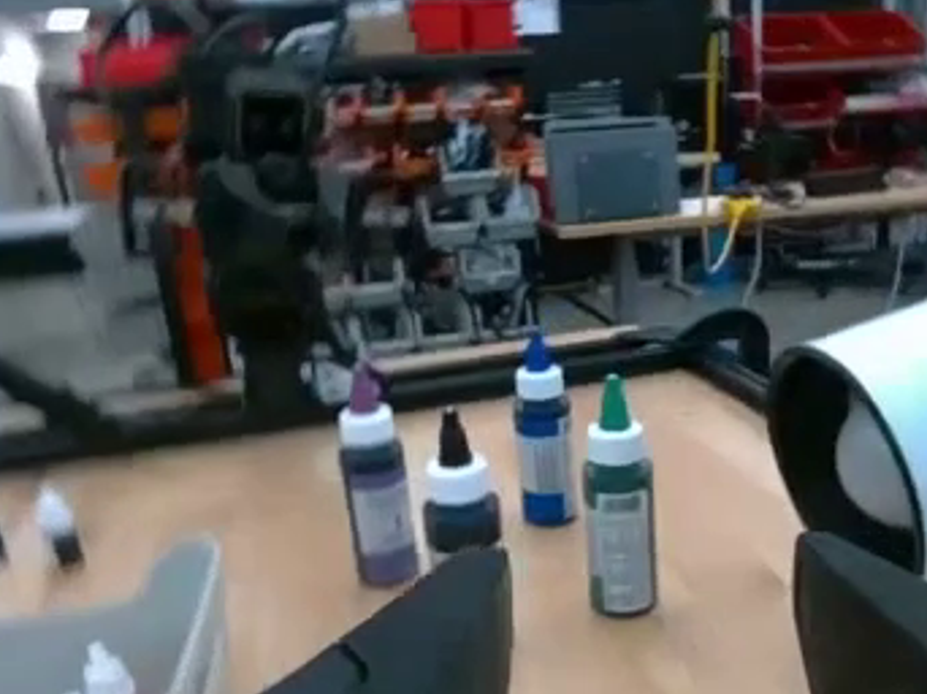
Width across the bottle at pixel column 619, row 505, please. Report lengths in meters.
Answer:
0.031 meters, roughly.
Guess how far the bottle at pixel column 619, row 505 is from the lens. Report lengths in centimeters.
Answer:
Roughly 41.6 centimeters.
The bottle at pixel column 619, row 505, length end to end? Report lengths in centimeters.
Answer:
It's about 11.9 centimeters long.
